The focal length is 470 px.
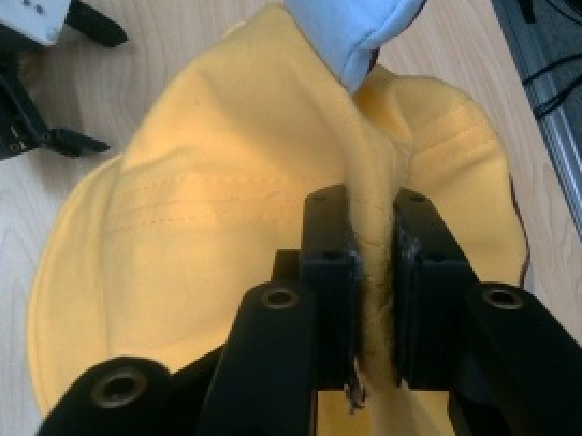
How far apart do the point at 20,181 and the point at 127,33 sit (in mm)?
151

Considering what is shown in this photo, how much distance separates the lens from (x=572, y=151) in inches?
48.49

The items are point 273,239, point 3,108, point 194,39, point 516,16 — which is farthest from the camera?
point 516,16

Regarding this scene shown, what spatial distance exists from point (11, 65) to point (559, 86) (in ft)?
4.532

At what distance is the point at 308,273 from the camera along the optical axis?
7.8 centimetres

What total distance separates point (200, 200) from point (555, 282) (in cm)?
38.9

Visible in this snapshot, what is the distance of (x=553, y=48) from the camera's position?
51.09 inches

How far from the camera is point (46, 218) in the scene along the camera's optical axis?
34.7 centimetres

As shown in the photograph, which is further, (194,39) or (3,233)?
(194,39)

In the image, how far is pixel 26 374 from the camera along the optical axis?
1.061 feet

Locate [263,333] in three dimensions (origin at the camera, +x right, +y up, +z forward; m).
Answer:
(-0.004, -0.016, 0.064)

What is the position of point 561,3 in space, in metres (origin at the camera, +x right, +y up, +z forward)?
(0.820, 0.651, 1.344)

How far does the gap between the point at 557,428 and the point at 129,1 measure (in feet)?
1.463

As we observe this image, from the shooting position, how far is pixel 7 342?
1.069 feet

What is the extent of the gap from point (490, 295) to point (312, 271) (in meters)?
0.028

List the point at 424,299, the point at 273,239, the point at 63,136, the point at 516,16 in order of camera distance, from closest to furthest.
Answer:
the point at 424,299 < the point at 273,239 < the point at 63,136 < the point at 516,16

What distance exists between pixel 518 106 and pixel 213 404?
19.19 inches

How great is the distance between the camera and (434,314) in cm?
7.8

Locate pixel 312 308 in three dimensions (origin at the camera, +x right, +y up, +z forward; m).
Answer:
(0.003, -0.013, 0.070)

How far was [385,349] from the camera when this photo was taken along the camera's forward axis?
0.089 meters

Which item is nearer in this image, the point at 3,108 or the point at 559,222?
the point at 3,108

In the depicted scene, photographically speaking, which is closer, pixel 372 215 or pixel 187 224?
pixel 372 215

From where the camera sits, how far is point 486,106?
0.449 metres
